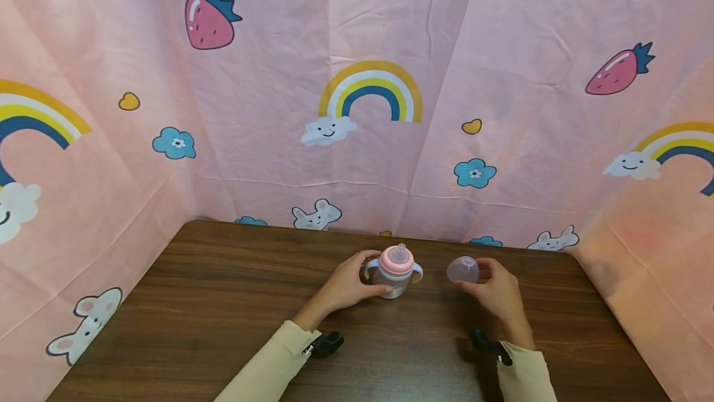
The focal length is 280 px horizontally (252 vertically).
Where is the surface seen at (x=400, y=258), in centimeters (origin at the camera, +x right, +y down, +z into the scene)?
(7.9, 11.5, 50.4)

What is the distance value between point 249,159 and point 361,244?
336 millimetres

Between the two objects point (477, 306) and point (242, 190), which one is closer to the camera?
point (477, 306)

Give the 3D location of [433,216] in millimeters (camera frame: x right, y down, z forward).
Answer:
(182, 41, 658)

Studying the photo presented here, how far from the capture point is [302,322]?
0.444 m

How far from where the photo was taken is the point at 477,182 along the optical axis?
22.73 inches

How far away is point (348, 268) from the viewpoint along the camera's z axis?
505 mm

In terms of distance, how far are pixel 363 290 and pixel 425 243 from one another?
287mm

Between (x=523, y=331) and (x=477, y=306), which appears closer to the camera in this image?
(x=523, y=331)

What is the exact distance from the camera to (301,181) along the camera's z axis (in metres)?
0.604

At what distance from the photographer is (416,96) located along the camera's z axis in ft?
1.548

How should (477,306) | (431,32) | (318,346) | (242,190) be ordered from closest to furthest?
(431,32), (318,346), (477,306), (242,190)

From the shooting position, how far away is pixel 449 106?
1.544 ft

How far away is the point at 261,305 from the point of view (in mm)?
556

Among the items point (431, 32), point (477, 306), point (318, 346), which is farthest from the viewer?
point (477, 306)

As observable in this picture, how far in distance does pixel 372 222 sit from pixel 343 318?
10.06 inches

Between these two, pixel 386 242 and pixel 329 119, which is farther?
pixel 386 242

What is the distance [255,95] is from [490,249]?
668mm

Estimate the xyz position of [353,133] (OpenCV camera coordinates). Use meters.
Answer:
(-0.005, -0.146, 0.543)

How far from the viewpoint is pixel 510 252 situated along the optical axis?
0.719 metres

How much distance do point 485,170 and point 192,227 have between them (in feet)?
2.305

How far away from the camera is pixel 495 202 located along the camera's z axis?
2.014 ft

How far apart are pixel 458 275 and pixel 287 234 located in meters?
0.414
